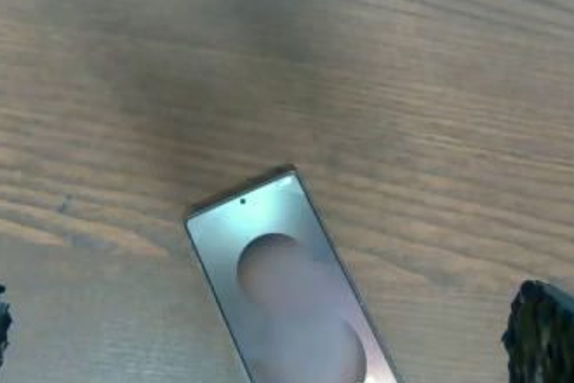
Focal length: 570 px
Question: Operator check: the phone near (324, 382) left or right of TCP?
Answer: Right!

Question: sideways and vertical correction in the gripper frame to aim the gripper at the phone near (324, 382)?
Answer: You'd move 1.4 inches to the right and 7.9 inches down.

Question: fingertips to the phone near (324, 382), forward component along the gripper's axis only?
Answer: That'd be 5.8 inches.

